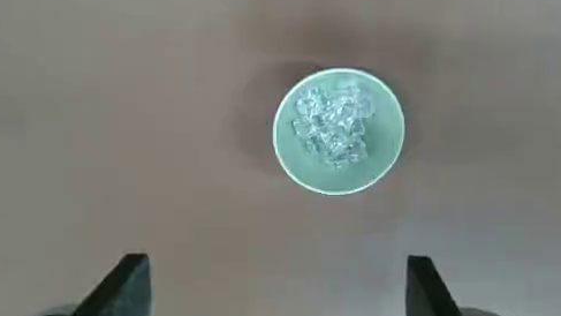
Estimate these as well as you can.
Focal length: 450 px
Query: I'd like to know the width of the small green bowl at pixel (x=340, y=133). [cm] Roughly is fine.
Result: 12 cm.
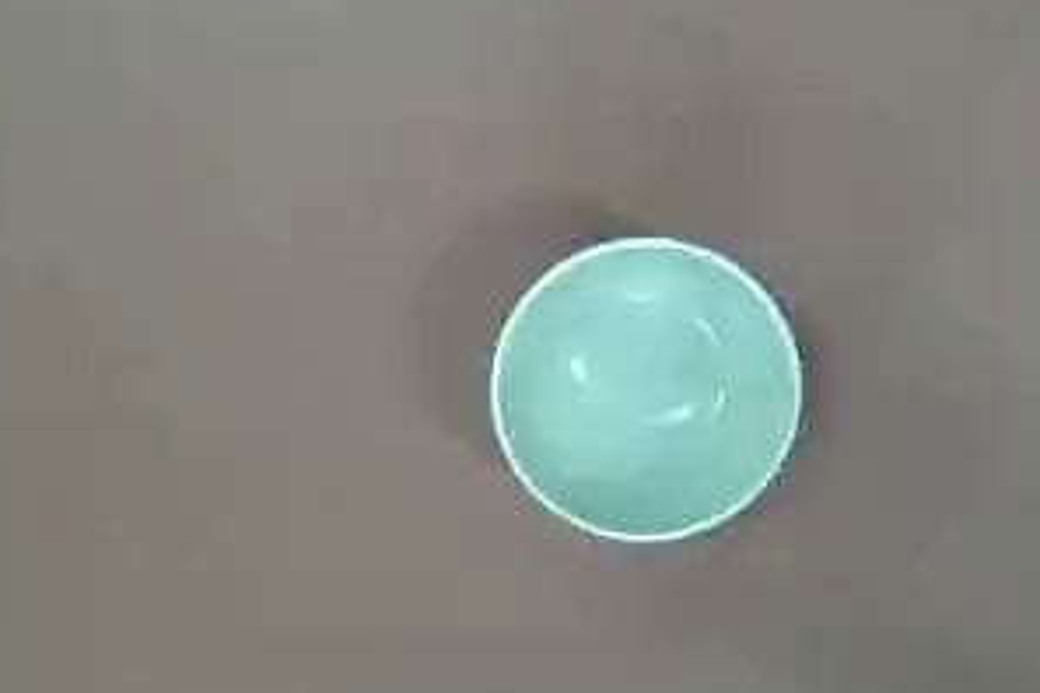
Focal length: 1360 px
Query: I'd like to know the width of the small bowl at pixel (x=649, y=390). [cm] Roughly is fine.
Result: 12 cm.
